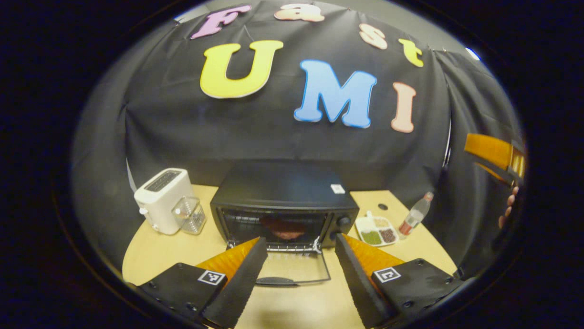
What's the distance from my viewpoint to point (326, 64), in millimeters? Close to 485 millimeters.
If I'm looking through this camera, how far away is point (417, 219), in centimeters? Approximately 32.7 centimeters.
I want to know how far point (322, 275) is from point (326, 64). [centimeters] ~82.3 centimeters
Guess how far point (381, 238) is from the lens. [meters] I'd say 0.398 meters.
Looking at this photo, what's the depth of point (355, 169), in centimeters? Roughly 67.6 centimeters.
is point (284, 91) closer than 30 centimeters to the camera No
